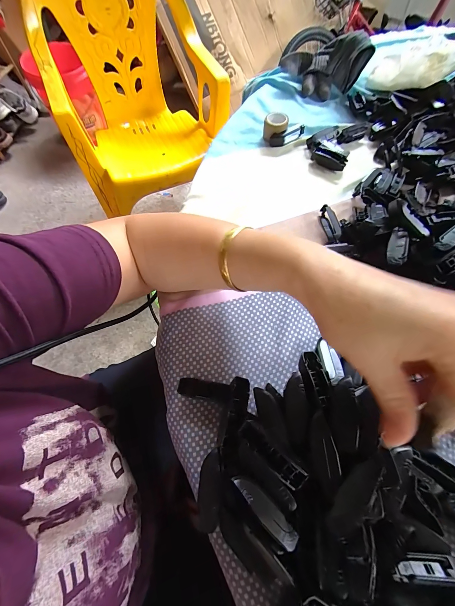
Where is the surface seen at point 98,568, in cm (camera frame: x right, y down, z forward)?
(-10.2, 21.0, 20.4)

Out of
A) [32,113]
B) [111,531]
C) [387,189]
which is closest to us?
[111,531]

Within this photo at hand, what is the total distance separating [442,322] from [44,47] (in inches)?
51.10

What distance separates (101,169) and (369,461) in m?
1.092

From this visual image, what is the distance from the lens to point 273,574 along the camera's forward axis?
18.5 centimetres

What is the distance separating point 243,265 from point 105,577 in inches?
10.35

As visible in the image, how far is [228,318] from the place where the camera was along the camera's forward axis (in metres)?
0.274

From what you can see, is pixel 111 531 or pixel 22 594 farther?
pixel 111 531

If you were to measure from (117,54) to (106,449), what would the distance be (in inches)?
53.60

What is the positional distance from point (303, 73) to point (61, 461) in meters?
0.611

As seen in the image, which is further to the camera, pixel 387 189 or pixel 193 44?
pixel 193 44

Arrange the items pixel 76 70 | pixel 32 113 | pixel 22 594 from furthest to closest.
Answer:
pixel 32 113, pixel 76 70, pixel 22 594

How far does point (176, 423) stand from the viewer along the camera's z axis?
24.1cm

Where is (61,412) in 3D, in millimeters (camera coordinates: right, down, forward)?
(-137, 91, 214)

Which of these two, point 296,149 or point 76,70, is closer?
point 296,149

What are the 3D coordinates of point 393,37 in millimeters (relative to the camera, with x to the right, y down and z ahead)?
(332, -533, 520)

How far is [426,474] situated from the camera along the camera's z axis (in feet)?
0.686

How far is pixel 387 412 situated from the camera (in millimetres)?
145

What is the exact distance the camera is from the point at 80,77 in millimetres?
1279

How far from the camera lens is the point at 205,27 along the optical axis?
1.425m

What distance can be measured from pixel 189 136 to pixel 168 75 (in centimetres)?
122.3

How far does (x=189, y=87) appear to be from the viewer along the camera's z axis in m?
1.858

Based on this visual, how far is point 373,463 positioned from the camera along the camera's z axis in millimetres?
176
